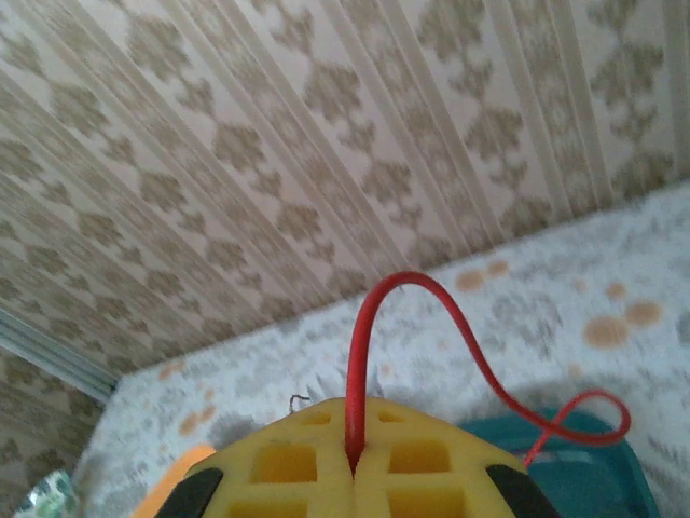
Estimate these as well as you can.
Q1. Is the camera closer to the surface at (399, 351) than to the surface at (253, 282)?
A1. Yes.

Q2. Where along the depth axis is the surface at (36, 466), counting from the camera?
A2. 0.780 metres.

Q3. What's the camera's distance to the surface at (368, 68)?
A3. 0.452 metres.

